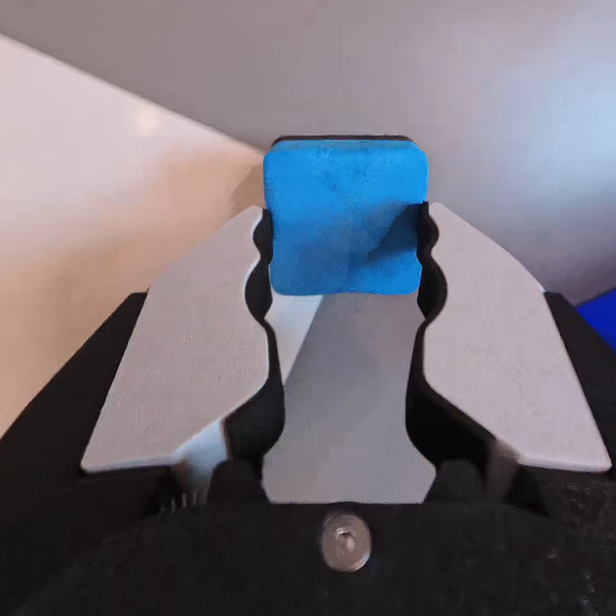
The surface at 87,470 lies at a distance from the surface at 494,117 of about 17.5 centimeters.
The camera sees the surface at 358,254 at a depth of 13.4 centimeters.
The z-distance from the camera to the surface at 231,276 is 9.9 centimeters.
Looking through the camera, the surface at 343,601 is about 5.1 centimeters away.
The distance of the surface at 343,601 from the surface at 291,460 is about 17.1 centimeters.
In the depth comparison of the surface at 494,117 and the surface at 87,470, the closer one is the surface at 87,470.
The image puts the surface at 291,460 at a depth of 21.8 centimeters.
